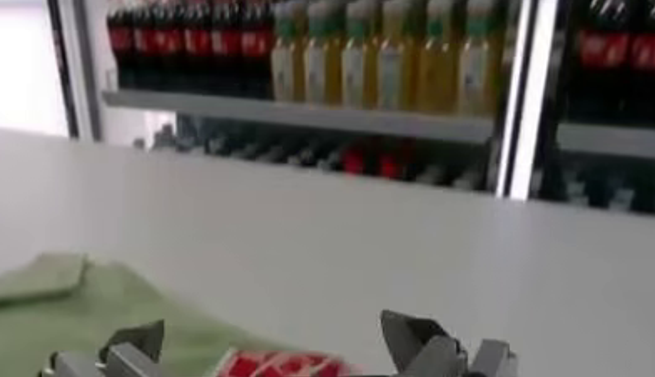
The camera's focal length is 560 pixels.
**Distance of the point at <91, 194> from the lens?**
441 mm

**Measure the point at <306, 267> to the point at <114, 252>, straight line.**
130 mm

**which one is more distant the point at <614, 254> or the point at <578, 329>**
the point at <614, 254>

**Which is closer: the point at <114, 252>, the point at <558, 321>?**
the point at <558, 321>

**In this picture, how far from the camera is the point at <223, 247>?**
363 mm

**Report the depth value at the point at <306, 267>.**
343 mm

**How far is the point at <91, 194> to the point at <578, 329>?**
361 mm

